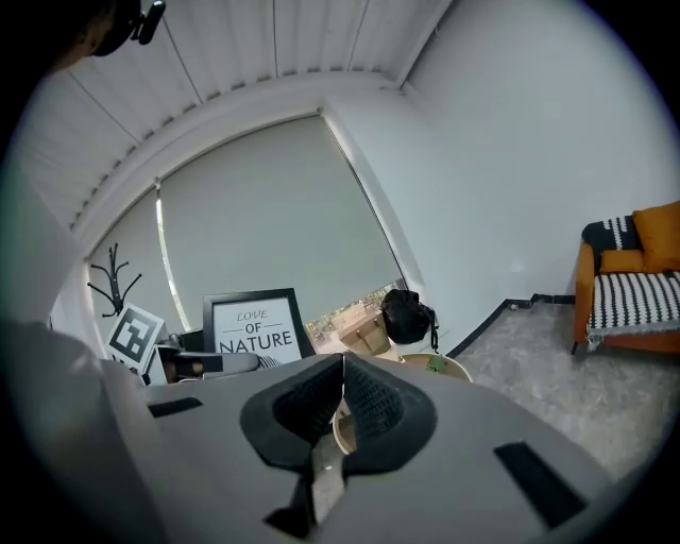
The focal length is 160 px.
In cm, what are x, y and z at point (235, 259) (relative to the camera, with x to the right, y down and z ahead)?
(-84.0, -11.5, 113.0)

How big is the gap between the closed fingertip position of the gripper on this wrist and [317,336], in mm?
1412

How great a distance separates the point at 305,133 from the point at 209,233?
1.331 meters

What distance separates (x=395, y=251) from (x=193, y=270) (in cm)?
171.7

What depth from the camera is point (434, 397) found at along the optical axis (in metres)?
0.051

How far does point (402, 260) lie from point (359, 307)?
660 mm

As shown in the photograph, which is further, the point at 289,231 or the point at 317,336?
the point at 317,336

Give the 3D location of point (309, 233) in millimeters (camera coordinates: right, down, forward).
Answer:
(-256, -326, 1239)

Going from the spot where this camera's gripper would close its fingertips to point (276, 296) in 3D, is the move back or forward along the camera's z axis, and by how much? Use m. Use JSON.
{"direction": "forward", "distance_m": 0.164}

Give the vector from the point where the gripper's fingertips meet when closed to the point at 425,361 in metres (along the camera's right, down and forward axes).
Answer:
(0.465, 0.427, 0.656)

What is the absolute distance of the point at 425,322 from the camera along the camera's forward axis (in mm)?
1006

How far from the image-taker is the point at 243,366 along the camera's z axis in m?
0.163

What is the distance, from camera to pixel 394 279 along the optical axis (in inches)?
52.29

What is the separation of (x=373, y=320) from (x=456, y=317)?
0.740 m

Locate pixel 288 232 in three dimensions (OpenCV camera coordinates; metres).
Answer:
(-0.423, -0.334, 1.214)

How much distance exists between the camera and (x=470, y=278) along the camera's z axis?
121.1 cm

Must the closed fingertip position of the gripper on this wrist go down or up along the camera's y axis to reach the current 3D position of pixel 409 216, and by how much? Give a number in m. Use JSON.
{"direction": "up", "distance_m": 0.495}

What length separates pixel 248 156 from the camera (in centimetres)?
119.7

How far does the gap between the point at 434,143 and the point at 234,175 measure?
1979 millimetres

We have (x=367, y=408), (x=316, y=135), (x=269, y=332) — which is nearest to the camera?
(x=367, y=408)

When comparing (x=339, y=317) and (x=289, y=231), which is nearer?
(x=289, y=231)

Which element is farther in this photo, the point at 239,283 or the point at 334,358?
the point at 239,283

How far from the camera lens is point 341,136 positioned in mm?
1270

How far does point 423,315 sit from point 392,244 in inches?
25.14

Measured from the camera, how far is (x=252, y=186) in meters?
1.189

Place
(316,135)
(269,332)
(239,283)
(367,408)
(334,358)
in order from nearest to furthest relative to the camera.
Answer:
(367,408) → (334,358) → (269,332) → (239,283) → (316,135)

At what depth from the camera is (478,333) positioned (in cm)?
122.0
